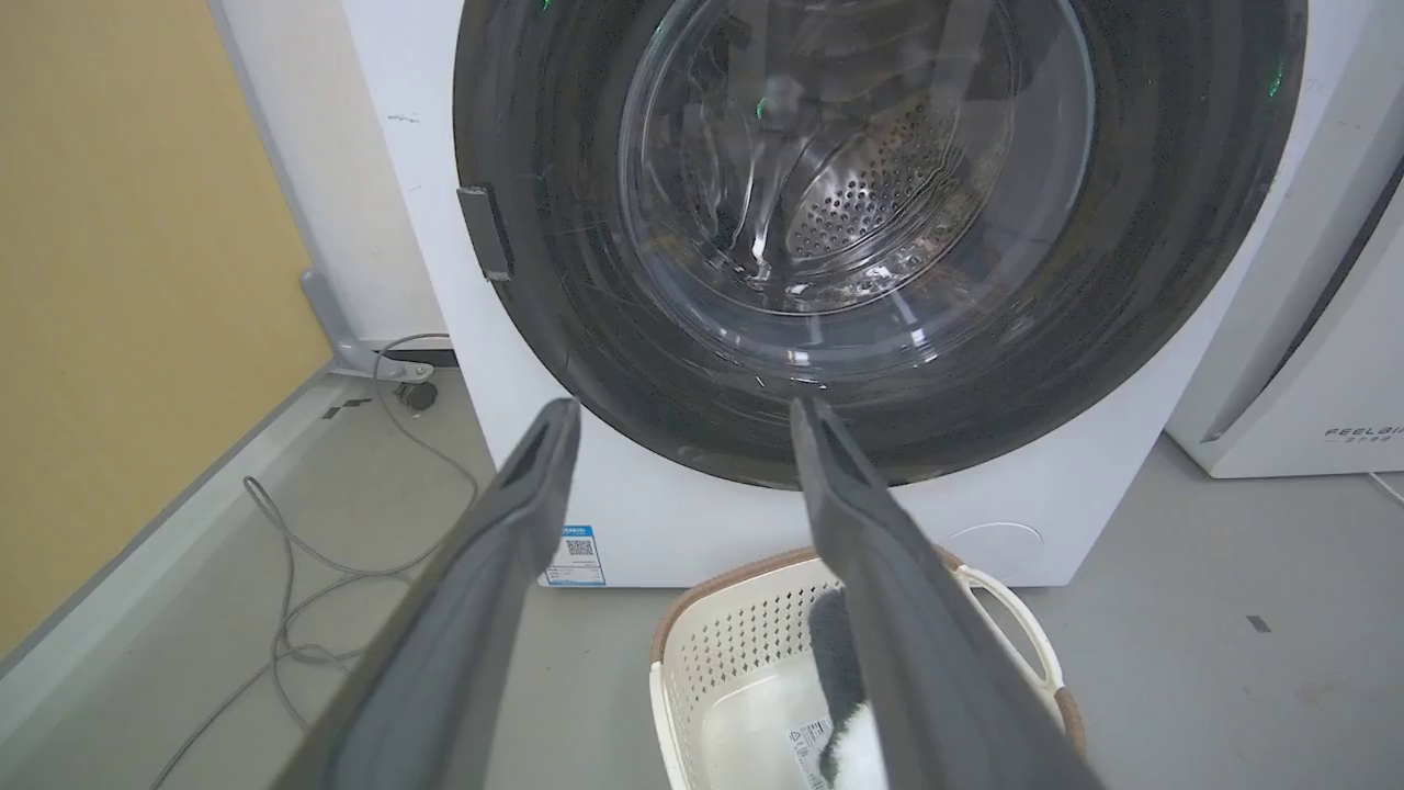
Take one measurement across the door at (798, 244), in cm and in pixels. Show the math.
Physical size ≈ 48.7 cm
Endpoints: (473, 244), (1238, 244)
Size in pixels = 1238 - 473 = 765 px
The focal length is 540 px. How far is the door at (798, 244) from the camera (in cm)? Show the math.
Depth = focal length · physical size / size in pixels = 540 · 48.7 / 765 = 34.4 cm
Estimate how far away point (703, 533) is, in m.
0.56
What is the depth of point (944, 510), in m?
0.52
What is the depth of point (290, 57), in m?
0.79
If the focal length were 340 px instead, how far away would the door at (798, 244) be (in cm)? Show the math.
Depth = focal length · physical size / size in pixels = 340 · 48.7 / 765 = 21.6 cm
